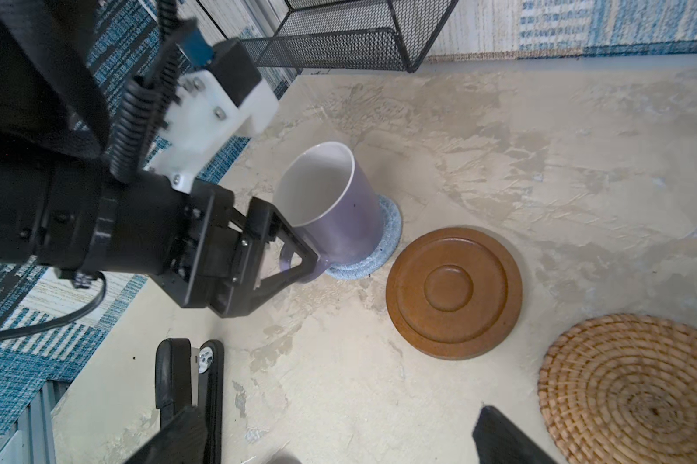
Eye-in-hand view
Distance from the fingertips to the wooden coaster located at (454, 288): 0.188 m.
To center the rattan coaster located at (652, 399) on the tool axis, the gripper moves 0.185 m right and 0.060 m down.
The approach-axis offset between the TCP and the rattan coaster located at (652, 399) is 0.056 m.
